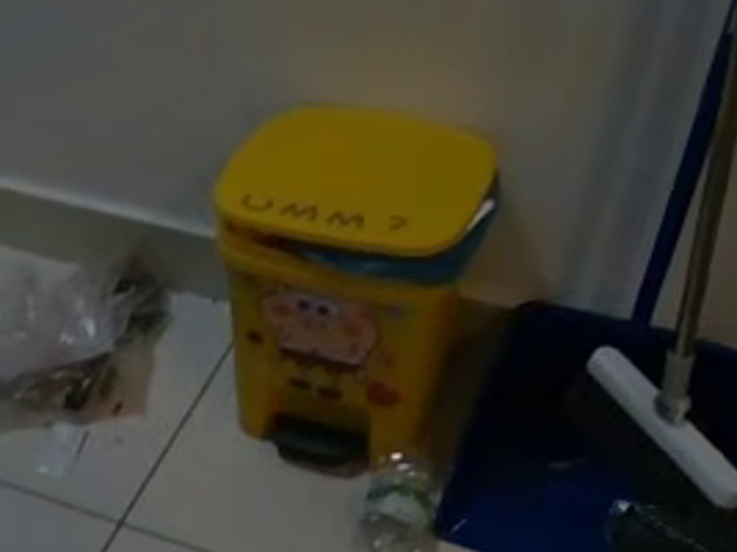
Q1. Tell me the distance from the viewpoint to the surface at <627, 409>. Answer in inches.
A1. 42.9 inches

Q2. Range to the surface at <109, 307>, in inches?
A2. 45.0 inches

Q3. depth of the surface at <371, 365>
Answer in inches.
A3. 41.0 inches

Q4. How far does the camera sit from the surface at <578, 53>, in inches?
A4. 39.9 inches

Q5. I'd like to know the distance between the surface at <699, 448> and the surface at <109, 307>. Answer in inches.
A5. 23.4 inches

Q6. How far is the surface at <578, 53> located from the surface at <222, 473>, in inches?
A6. 20.4 inches

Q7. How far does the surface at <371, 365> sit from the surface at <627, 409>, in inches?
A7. 10.0 inches

